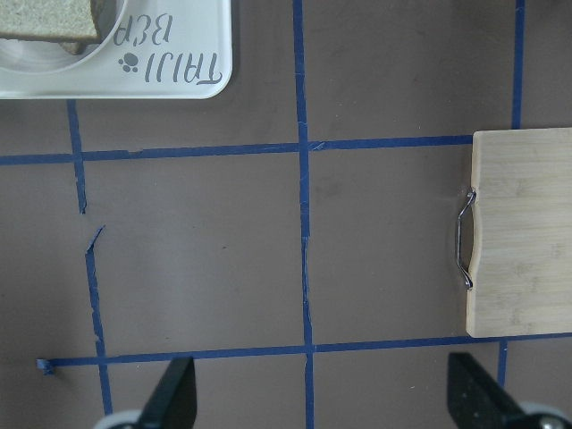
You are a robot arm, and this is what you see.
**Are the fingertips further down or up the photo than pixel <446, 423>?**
up

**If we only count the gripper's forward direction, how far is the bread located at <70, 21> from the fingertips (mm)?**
250 mm

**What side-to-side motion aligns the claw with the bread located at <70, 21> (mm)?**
216 mm left

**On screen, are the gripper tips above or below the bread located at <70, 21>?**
below

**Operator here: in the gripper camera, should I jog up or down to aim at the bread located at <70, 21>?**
up

